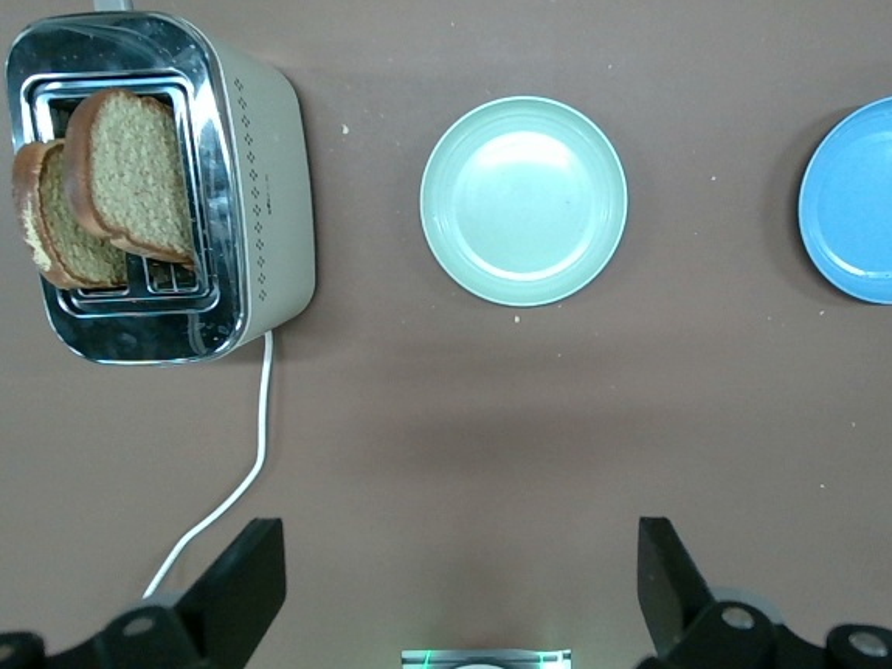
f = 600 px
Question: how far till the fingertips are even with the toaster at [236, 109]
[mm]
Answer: 287 mm

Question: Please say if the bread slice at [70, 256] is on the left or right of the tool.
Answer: left

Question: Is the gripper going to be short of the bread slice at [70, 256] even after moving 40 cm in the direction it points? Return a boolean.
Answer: false

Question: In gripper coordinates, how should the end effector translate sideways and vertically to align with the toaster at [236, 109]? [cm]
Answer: left 18.3 cm, up 17.9 cm

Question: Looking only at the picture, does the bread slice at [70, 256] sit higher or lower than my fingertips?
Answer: higher

